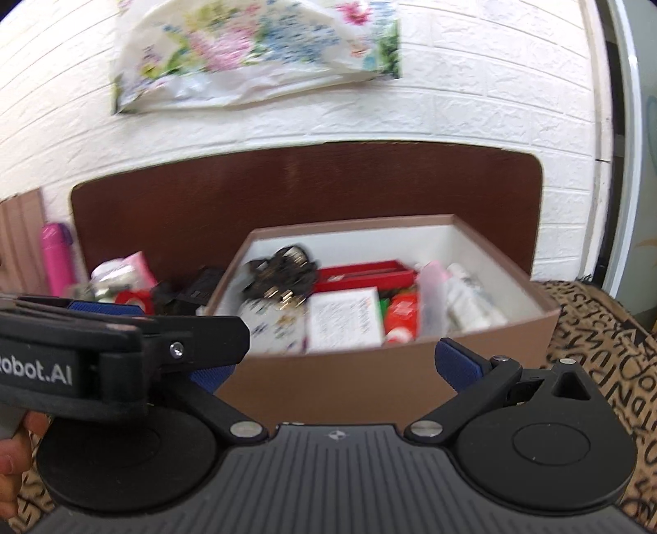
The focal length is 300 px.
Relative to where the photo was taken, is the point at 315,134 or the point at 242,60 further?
the point at 315,134

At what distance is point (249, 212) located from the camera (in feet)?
1.44

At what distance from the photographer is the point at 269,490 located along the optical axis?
4.0 centimetres

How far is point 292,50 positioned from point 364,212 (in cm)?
26.4

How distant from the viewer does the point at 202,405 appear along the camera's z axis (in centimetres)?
6.3

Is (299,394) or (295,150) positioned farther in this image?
(295,150)

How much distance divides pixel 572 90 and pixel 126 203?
86.4cm

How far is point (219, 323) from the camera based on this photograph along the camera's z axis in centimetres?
10.7

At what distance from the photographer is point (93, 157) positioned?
40.3 centimetres

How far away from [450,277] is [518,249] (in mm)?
227

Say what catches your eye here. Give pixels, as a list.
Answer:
- pink bottle (58, 259)

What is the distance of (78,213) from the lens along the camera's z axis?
42.8 cm

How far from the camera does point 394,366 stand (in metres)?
0.21

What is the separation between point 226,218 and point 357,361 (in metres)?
0.33

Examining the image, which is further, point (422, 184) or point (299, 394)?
point (422, 184)

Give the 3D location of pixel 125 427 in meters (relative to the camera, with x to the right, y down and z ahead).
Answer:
(-0.046, 0.035, 0.048)

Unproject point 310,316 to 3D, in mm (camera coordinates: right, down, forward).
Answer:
(-24, 47, 285)

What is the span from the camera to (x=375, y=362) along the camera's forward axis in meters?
0.20
